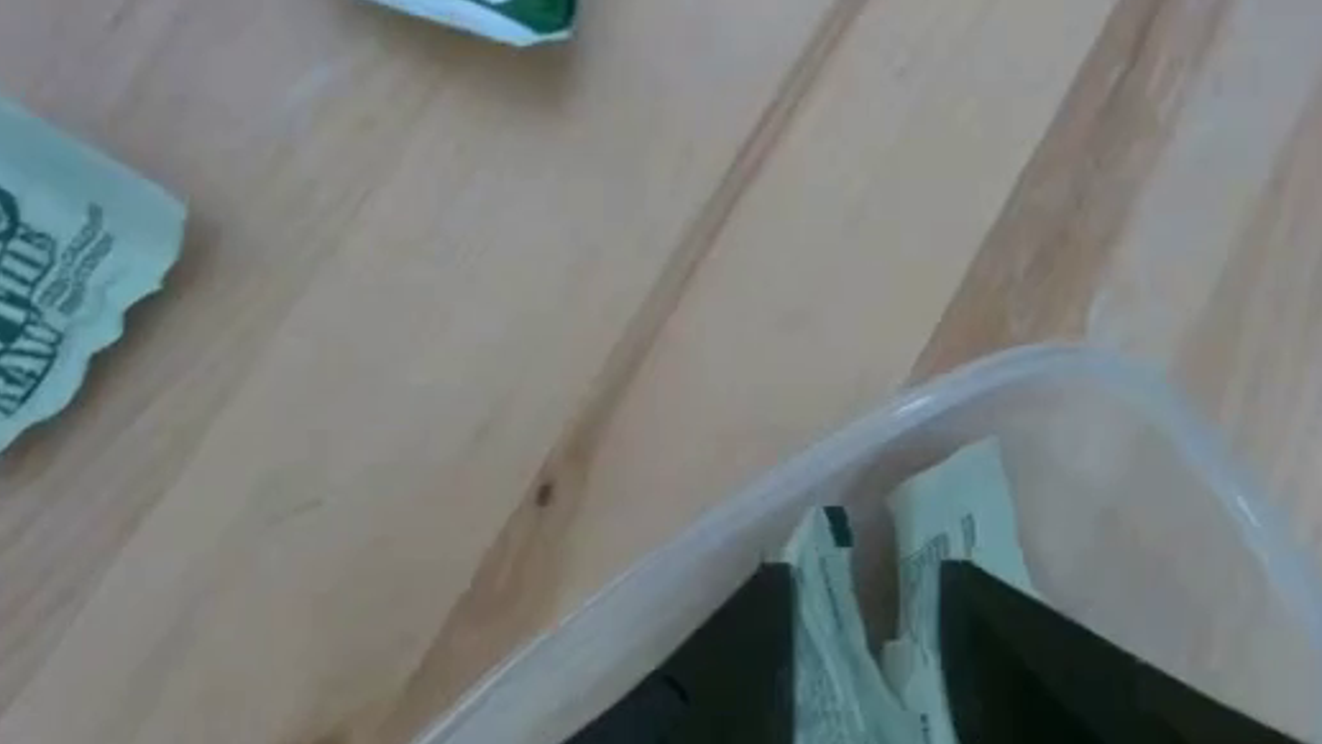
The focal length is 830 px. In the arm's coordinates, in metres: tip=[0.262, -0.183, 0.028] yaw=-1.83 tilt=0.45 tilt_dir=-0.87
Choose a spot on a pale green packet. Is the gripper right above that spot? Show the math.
Pale green packet: pixel (70, 226)
Going straight down, the gripper lands at: (819, 571)
Error right in the picture ≈ -0.109 m
Error up in the picture ≈ 0.053 m
Picture right, in the arm's axes = (cos(yaw), sin(yaw)) = (cos(-1.83), sin(-1.83)) = (-0.256, -0.967)
Picture up, in the arm's axes = (-sin(yaw), cos(yaw)) = (0.967, -0.256)
Move = error right * picture right + error up * picture up = -0.109 * (-0.256, -0.967) + 0.053 * (0.967, -0.256) = (0.079, 0.092) m
New position = tip + move = (0.262, -0.183) + (0.079, 0.092) = (0.341, -0.091) m
Length of the move = sqrt(0.079^2 + 0.092^2) = 0.121 m
Lined up (within 0.02 m)? 0.121 >= 0.02, so no
